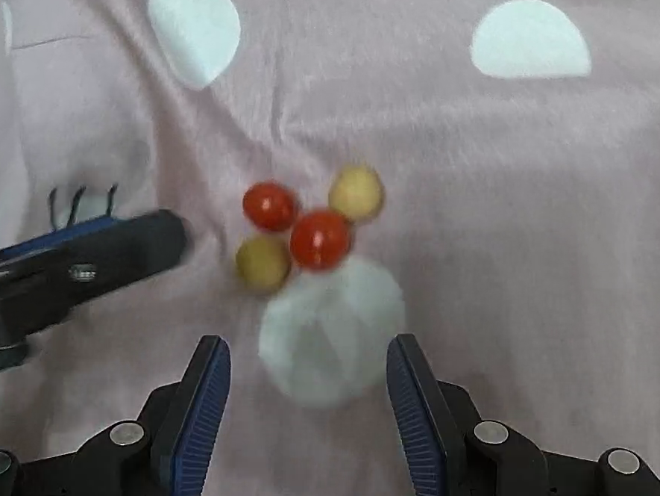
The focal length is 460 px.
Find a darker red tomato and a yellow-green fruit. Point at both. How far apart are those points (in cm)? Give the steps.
Darker red tomato: at (270, 205), depth ≈ 23.3 cm
Yellow-green fruit: at (262, 259), depth ≈ 21.8 cm
Gap across the image ≈ 2.6 cm
Depth gap = 23.3 − 21.8 = 1.5 cm
Distance = √(gap across the image² + depth gap²) = √(2.6² + 1.5²) = 3.0 cm
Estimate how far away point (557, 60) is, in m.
0.212
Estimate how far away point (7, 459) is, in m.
0.063
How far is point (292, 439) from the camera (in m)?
0.175
